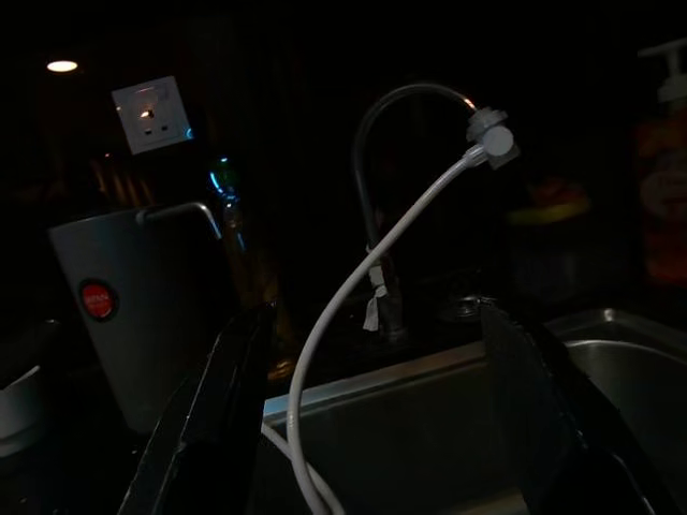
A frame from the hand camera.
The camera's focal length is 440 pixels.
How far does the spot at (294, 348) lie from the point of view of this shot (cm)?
About 53.9 cm from the camera.

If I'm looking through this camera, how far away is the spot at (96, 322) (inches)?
Estimated at 17.4 in.

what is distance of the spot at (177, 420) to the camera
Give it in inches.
Roughly 2.6 in from the viewpoint.

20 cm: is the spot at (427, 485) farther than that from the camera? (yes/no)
Yes

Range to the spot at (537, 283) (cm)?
56.0 cm or so.

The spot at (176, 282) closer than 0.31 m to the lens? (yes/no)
No

